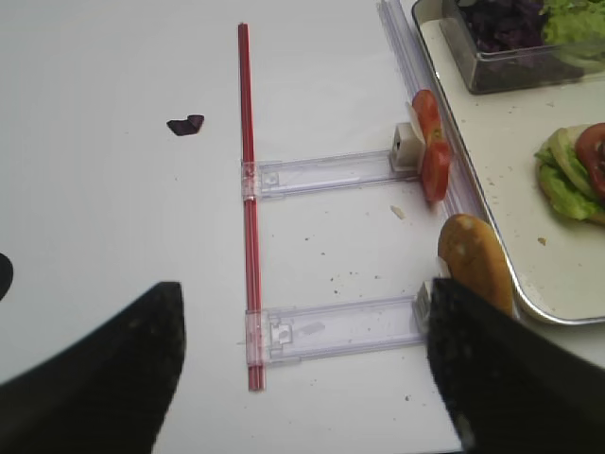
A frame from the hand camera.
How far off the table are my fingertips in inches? I'd estimate 8.3 inches.
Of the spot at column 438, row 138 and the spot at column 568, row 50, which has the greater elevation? It's the spot at column 438, row 138.
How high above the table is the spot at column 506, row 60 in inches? Its height is 1.5 inches.
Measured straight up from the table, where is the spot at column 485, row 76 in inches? Its height is 0.9 inches.
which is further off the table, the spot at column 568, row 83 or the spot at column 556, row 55 The spot at column 556, row 55 is higher.
